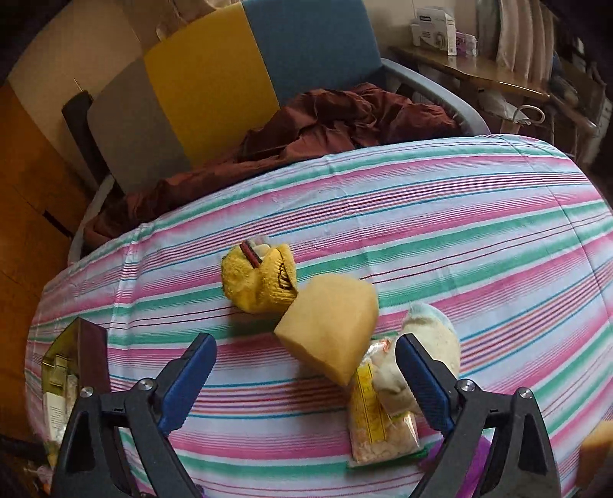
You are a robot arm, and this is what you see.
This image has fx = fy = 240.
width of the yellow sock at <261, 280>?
Measured across, the yellow sock at <261, 280> comes to 6.3 cm.

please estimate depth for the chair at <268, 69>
The depth of the chair at <268, 69> is 51.8 cm.

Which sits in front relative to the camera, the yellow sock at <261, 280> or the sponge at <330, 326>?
When the yellow sock at <261, 280> and the sponge at <330, 326> are compared by distance to the camera, the closer is the sponge.

